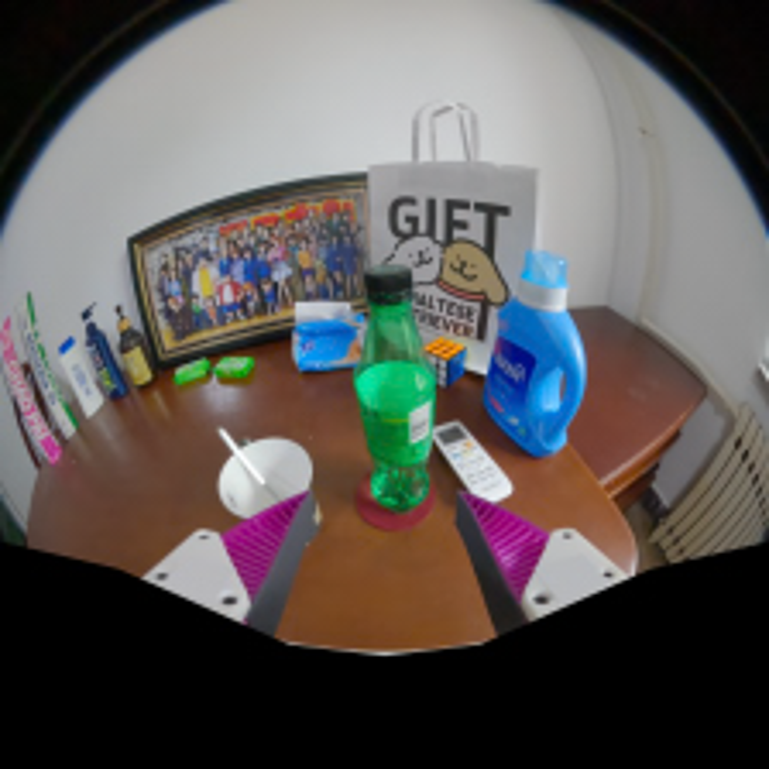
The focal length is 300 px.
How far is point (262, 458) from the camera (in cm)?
28.2
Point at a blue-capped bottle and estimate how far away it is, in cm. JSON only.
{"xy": [537, 345], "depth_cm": 30.0}
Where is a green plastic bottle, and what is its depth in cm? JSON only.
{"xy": [393, 379], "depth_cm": 20.1}
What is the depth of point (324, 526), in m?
0.299
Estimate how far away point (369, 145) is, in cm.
54.2
